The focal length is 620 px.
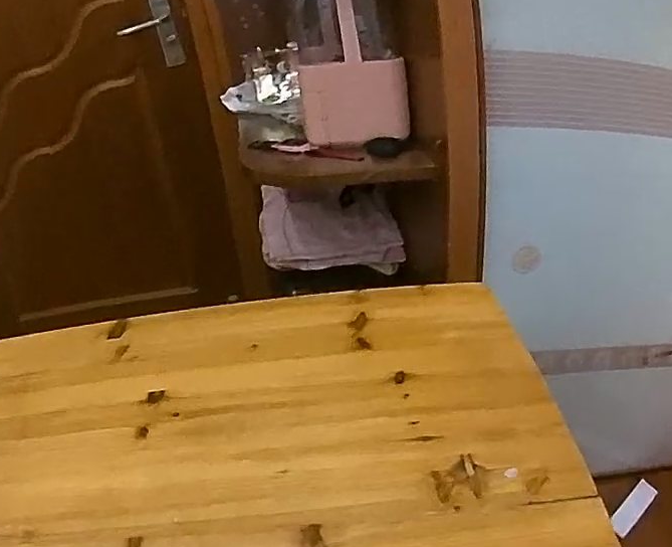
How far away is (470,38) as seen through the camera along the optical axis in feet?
2.633

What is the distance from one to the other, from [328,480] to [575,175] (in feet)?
2.290

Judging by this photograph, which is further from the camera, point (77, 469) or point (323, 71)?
point (323, 71)

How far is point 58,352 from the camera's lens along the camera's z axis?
0.653 meters

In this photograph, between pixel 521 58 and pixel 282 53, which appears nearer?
pixel 521 58

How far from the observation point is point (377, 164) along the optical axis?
978 mm

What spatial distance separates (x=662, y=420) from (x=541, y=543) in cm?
101.8

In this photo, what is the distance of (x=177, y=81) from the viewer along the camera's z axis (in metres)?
1.413

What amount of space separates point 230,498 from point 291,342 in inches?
8.36

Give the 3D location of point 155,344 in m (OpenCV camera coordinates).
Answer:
(-0.197, 0.075, 0.651)

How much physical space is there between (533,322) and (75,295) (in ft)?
4.038

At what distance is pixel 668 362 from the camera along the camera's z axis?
1154 mm

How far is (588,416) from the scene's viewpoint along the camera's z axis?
1.203m

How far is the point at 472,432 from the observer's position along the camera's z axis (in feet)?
1.684

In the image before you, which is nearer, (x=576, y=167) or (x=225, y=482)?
(x=225, y=482)

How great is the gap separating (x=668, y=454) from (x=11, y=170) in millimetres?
1770

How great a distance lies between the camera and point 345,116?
1020 mm

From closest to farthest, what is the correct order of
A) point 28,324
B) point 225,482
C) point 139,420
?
point 225,482 < point 139,420 < point 28,324

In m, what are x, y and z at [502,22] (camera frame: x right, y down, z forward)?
(0.250, -0.368, 0.813)

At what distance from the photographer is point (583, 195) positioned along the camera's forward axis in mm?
955

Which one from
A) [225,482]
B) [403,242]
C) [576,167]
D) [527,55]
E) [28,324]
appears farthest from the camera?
[28,324]

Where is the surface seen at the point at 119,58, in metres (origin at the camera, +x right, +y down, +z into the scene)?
(-0.473, -0.541, 1.361)

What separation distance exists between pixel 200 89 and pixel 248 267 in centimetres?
50.4
